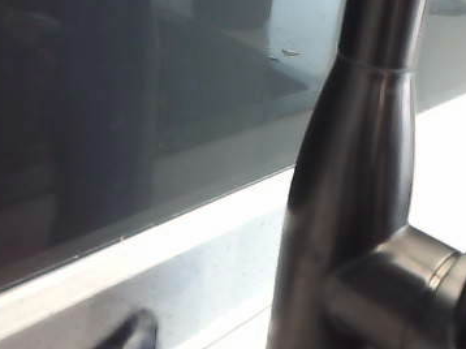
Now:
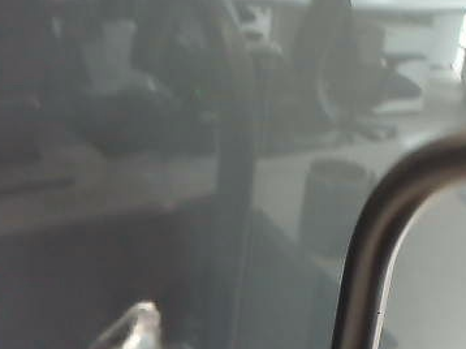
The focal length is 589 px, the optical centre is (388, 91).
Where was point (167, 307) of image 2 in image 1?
out of view
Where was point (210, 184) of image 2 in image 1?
out of view
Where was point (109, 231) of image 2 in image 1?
out of view
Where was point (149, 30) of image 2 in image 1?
out of view
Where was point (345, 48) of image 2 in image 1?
out of view
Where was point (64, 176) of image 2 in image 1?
out of view
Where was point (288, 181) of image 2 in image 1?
out of view
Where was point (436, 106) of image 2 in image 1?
out of view
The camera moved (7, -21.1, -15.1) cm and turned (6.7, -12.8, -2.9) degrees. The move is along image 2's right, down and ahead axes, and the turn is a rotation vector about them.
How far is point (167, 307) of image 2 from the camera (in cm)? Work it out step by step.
Same point in image 1: out of view, so can't triangulate
Depth ≈ 30.9 cm
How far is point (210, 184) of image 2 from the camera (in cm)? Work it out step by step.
Same point in image 1: out of view, so can't triangulate
Depth ≈ 29.9 cm
